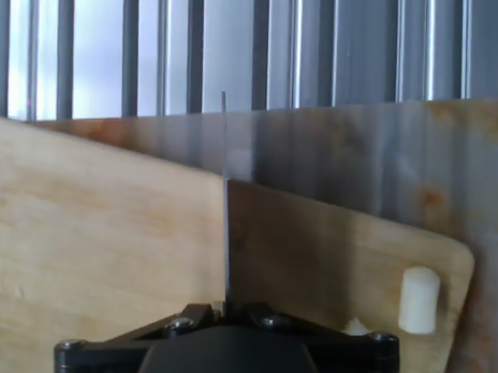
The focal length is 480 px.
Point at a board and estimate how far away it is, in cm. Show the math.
Location: (323, 256)
Endpoints: (232, 251), (459, 314)
Apparent span = √((459 - 232)² + (314 - 251)²) = 236 px
Actual span ≈ 13.3 cm
Distance = focal length × actual span / apparent span = 480 × 13.3 / 236 = 27.1 cm
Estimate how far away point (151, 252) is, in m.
0.280
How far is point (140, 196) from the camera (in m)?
0.280
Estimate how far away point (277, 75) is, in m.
0.297
